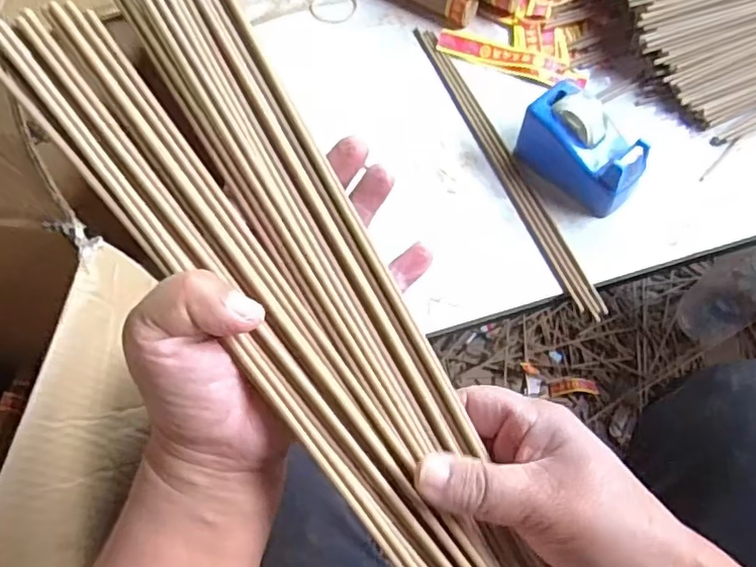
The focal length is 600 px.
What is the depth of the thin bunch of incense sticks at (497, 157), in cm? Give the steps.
Endpoints: (417, 29), (598, 320)
Real size ≈ 28.9 cm
Apparent size = √((598 - 417)² + (320 - 29)²) = 343 px
Depth = focal length × real size / apparent size = 600 × 28.9 / 343 = 50.6 cm
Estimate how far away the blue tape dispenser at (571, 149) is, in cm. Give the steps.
Endpoints: (527, 105), (633, 190)
Real size ≈ 10.7 cm
Apparent size = √((633 - 527)² + (190 - 105)²) = 136 px
Depth = focal length × real size / apparent size = 600 × 10.7 / 136 = 47.2 cm
